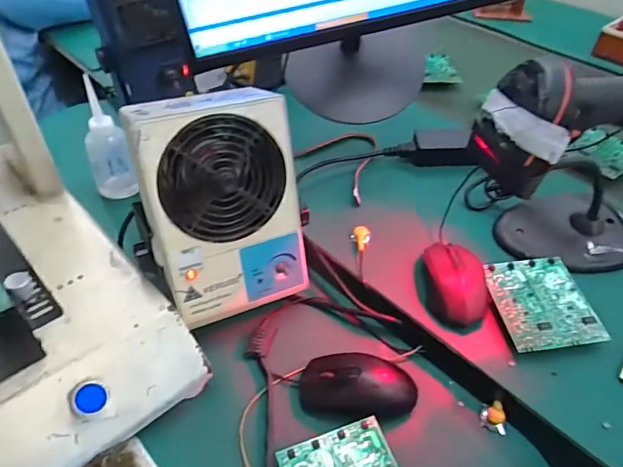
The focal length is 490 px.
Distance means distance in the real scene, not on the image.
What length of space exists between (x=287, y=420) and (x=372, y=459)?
0.294 feet

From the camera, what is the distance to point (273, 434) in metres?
0.458

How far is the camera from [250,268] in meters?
0.504

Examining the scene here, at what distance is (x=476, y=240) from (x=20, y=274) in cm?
48.8

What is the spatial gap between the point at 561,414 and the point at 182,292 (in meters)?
0.371

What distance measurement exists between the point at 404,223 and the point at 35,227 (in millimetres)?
442

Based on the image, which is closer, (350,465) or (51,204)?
(350,465)

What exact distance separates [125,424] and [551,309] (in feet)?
1.372

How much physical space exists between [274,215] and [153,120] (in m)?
0.147

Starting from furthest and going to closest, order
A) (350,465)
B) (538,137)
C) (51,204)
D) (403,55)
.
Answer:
(403,55) → (51,204) → (350,465) → (538,137)

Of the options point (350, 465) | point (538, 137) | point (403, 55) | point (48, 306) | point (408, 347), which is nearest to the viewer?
point (538, 137)

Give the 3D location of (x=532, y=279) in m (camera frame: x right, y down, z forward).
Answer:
(0.236, 0.049, 0.510)

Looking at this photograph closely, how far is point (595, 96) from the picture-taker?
40.0cm

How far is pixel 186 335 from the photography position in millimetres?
472

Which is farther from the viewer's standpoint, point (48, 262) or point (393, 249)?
point (393, 249)

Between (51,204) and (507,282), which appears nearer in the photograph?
(507,282)

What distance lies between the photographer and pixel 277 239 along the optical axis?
506 millimetres

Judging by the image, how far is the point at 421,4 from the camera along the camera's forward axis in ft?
1.857

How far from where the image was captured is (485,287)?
502 millimetres

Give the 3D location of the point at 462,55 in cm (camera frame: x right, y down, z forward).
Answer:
(29.6, -34.8, 94.1)

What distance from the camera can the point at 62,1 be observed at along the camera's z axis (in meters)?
0.968

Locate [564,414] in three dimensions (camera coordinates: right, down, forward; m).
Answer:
(0.229, 0.163, 0.432)

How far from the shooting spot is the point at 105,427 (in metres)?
0.425
